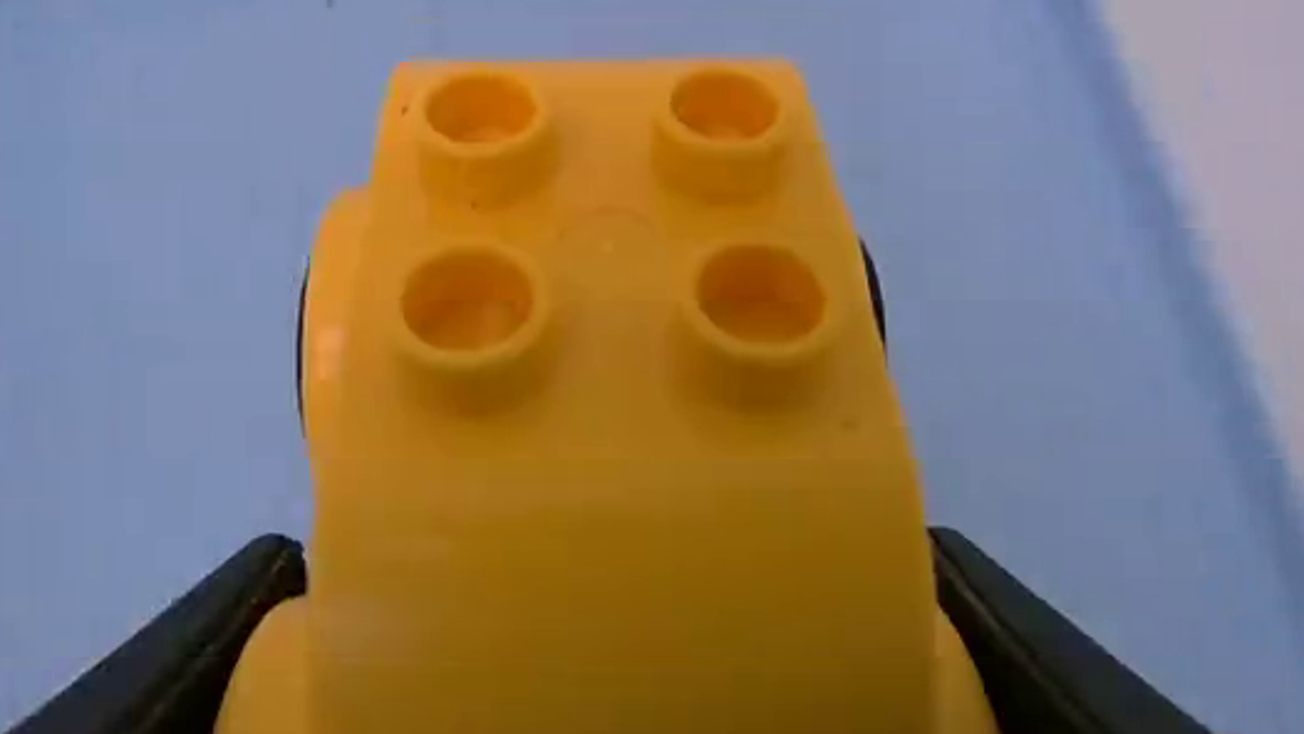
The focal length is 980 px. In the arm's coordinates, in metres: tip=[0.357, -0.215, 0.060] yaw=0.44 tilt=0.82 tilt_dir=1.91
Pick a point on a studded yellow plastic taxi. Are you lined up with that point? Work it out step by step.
Studded yellow plastic taxi: at (611, 618)
Going straight down, the gripper lands at: (617, 588)
Error right in the image ~ -0.003 m
Error up in the image ~ -0.002 m
Image right, in the arm's axes = (cos(yaw), sin(yaw)) = (cos(0.44), sin(0.44)) = (0.905, 0.426)
Image up, in the arm's axes = (-sin(yaw), cos(yaw)) = (-0.426, 0.905)
Move = error right * image right + error up * image up = -0.003 * (0.905, 0.426) + (-0.002) * (-0.426, 0.905) = (-0.002, -0.003) m
Target = tip + move = (0.357, -0.215) + (-0.002, -0.003) = (0.355, -0.218) m
Distance to move = sqrt((-0.002)**2 + (-0.003)**2) = 0.004 m
Lined up (within 0.02 m)? 0.004 < 0.02, so yes
